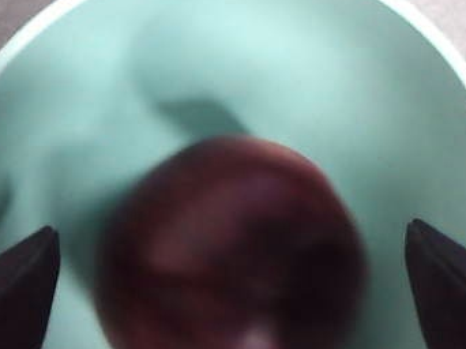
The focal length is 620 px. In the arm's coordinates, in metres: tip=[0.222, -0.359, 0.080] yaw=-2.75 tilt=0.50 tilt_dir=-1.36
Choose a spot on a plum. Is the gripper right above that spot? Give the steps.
Plum: pixel (229, 281)
Spot straight below the gripper: (240, 240)
Offset right in the picture ≈ -0.002 m
Offset up in the picture ≈ -0.007 m
Picture right, in the arm's axes = (cos(yaw), sin(yaw)) = (cos(-2.75), sin(-2.75)) = (-0.924, -0.382)
Picture up, in the arm's axes = (-sin(yaw), cos(yaw)) = (0.382, -0.924)
Move = offset right × picture right + offset up × picture up = -0.002 × (-0.924, -0.382) + (-0.007) × (0.382, -0.924) = (-0.001, 0.007) m
New position = tip + move = (0.222, -0.359) + (-0.001, 0.007) = (0.221, -0.352) m
Length of the move = √((-0.001)² + 0.007²) = 0.007 m
Lined up (within 0.02 m)? 0.007 < 0.02, so yes
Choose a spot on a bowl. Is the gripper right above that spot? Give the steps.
Bowl: pixel (180, 47)
Spot straight below the gripper: (240, 240)
Offset right in the picture ≈ -0.012 m
Offset up in the picture ≈ 0.047 m
Picture right, in the arm's axes = (cos(yaw), sin(yaw)) = (cos(-2.75), sin(-2.75)) = (-0.924, -0.382)
Picture up, in the arm's axes = (-sin(yaw), cos(yaw)) = (0.382, -0.924)
Move = offset right × picture right + offset up × picture up = -0.012 × (-0.924, -0.382) + 0.047 × (0.382, -0.924) = (0.029, -0.039) m
New position = tip + move = (0.222, -0.359) + (0.029, -0.039) = (0.251, -0.398) m
Length of the move = √(0.029² + (-0.039)²) = 0.049 m
Lined up (within 0.02 m)? 0.049 ≥ 0.02, so no
